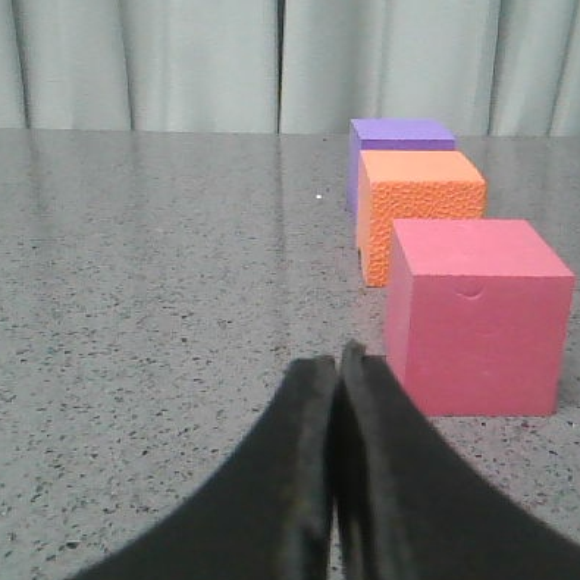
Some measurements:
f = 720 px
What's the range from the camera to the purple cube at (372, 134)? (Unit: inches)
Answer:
18.3 in
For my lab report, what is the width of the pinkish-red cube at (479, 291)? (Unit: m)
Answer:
0.074 m
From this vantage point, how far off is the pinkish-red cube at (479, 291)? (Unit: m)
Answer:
0.260 m
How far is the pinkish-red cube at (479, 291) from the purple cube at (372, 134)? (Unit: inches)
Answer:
8.8 in
